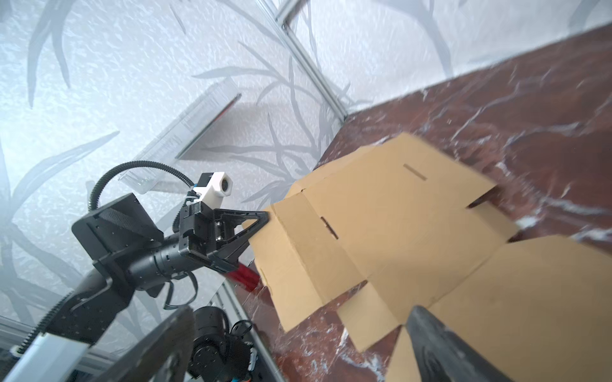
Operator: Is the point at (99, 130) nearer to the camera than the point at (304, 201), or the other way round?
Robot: point at (304, 201)
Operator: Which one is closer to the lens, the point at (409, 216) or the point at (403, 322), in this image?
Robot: point at (403, 322)
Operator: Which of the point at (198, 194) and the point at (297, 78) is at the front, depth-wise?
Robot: point at (198, 194)
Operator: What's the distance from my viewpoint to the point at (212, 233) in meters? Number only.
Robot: 0.286
